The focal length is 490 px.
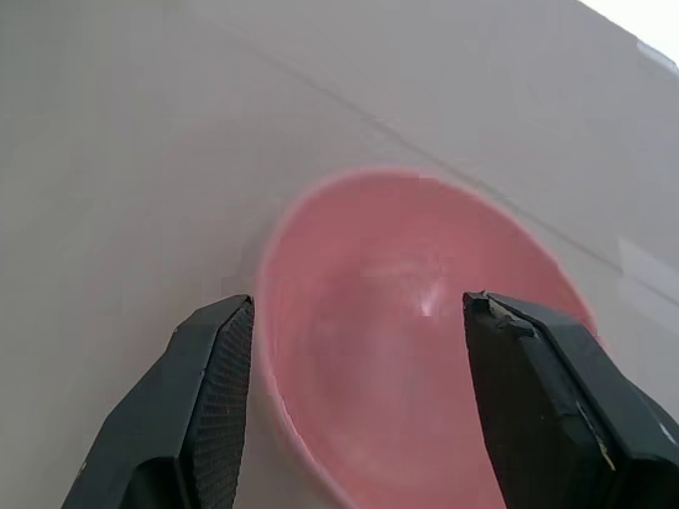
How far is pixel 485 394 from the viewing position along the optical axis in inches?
3.55

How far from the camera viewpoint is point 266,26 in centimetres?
31.7

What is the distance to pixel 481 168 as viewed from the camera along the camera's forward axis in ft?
1.123

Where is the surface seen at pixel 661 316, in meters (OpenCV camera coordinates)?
(0.222, 0.043, 0.346)

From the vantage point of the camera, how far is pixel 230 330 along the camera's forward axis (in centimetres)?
8.0

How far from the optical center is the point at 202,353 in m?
0.071

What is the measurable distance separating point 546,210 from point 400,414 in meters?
0.214

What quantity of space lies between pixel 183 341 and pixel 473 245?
0.596 feet

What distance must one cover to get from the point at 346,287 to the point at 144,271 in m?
0.087

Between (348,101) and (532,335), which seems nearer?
(532,335)

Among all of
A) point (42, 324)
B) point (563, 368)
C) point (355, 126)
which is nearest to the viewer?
point (563, 368)

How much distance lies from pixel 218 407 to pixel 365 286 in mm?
156

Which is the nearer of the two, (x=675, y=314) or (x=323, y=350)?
(x=323, y=350)

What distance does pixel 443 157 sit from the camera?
33.0cm

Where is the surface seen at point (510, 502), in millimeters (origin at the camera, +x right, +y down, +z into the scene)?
(27, 39, 77)

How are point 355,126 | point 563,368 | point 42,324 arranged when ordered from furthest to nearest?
1. point 355,126
2. point 42,324
3. point 563,368

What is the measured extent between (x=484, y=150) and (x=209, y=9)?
208mm

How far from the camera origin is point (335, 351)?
207mm

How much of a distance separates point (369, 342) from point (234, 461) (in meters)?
0.141

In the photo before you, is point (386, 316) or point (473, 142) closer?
point (386, 316)

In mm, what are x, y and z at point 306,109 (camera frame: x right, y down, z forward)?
(-20, -87, 293)

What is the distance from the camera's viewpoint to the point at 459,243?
232 millimetres

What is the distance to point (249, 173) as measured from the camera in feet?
0.806
